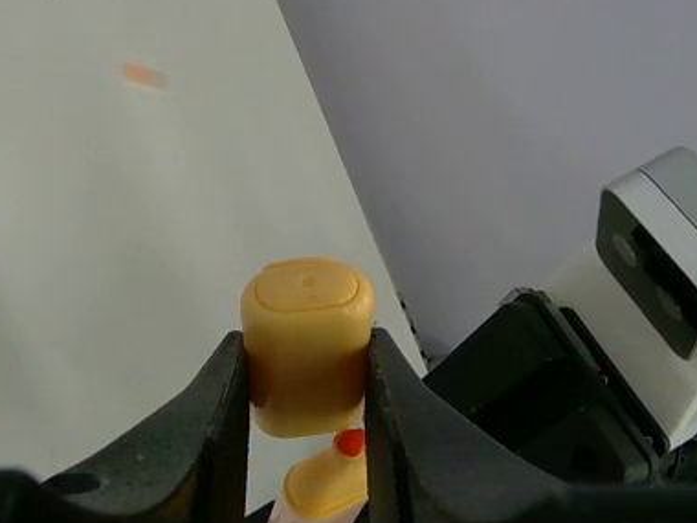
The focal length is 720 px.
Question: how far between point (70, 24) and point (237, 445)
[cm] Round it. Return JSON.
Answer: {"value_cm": 50}

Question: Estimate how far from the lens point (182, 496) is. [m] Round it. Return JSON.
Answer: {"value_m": 0.07}

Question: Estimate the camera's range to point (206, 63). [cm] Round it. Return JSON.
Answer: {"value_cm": 64}

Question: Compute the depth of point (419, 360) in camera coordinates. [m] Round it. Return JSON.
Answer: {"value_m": 0.78}

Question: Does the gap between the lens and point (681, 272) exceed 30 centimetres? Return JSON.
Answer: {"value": false}

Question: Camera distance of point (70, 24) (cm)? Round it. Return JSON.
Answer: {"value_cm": 52}

